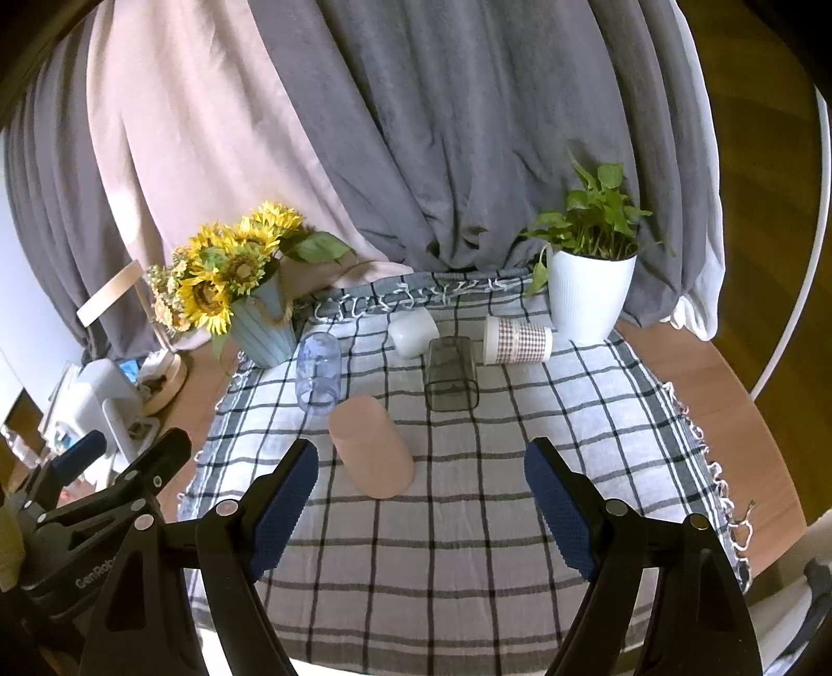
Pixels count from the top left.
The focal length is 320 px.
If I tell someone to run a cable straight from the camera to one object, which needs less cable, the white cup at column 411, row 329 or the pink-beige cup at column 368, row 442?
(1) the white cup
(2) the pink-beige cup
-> 2
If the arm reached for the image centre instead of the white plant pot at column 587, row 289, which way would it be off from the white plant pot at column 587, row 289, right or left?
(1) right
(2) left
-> 2
